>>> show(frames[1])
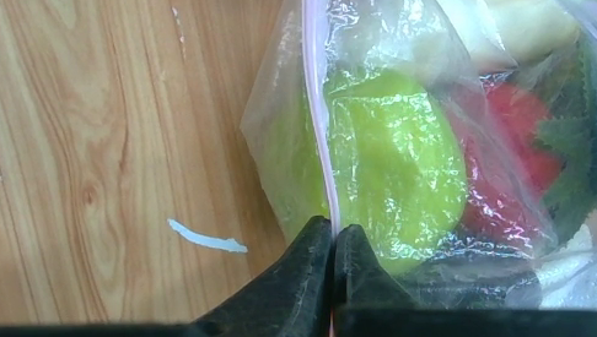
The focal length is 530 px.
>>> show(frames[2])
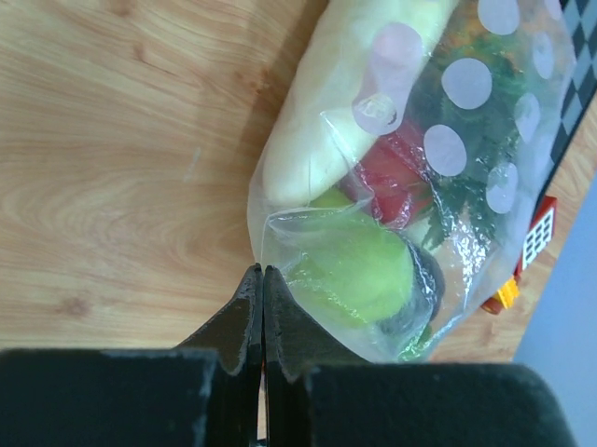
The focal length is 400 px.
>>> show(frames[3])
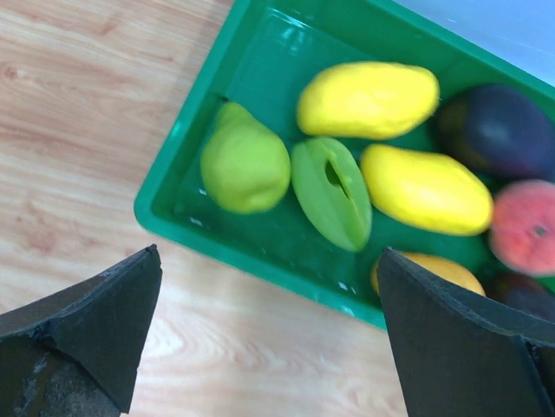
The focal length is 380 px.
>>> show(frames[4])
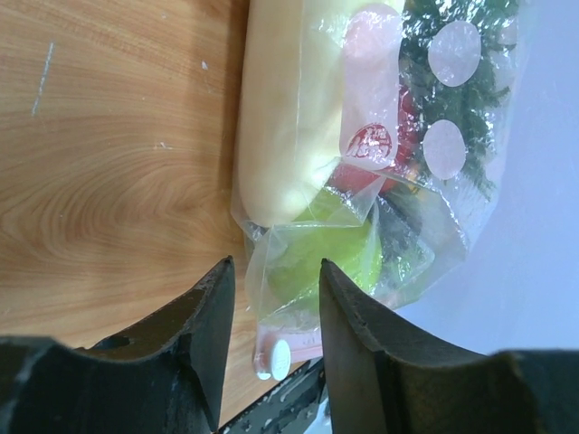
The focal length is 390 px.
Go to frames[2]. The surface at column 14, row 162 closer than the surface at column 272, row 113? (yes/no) yes
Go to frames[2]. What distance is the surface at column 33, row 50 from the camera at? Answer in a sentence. The surface at column 33, row 50 has a depth from the camera of 16.9cm.
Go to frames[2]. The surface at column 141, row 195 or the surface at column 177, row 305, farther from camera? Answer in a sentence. Out of the surface at column 141, row 195 and the surface at column 177, row 305, the one further from the camera is the surface at column 177, row 305.
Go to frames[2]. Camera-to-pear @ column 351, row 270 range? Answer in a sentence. Along the camera's viewing axis, the pear @ column 351, row 270 is 20.0cm out.
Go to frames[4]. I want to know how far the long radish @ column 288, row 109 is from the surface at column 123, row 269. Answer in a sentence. Measured point to point, the long radish @ column 288, row 109 and the surface at column 123, row 269 are 9.7cm apart.
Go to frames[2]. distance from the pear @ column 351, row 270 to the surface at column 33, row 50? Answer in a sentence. The distance separating the pear @ column 351, row 270 and the surface at column 33, row 50 is roughly 17.7cm.
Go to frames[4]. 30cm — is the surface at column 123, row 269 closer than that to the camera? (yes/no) yes
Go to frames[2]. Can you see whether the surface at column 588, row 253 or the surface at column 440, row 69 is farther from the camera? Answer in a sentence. Between the surface at column 588, row 253 and the surface at column 440, row 69, the object deeper in the scene is the surface at column 588, row 253.
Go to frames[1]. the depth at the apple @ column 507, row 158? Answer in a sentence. Relative to the camera, the apple @ column 507, row 158 sits at a depth of 18.4cm.
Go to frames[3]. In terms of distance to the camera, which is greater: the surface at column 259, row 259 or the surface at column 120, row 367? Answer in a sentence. Of the surface at column 259, row 259 and the surface at column 120, row 367, the one farther from the camera is the surface at column 259, row 259.
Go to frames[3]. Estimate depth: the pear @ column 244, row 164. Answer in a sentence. The scene depth at the pear @ column 244, row 164 is 26.9cm.
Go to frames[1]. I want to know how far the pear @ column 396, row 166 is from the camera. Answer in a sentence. The distance between the lens and the pear @ column 396, row 166 is 15.5cm.
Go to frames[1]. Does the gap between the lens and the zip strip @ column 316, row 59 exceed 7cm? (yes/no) yes
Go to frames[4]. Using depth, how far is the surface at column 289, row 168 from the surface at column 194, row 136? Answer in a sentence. The real-world distance between the surface at column 289, row 168 and the surface at column 194, row 136 is approximately 4.8cm.
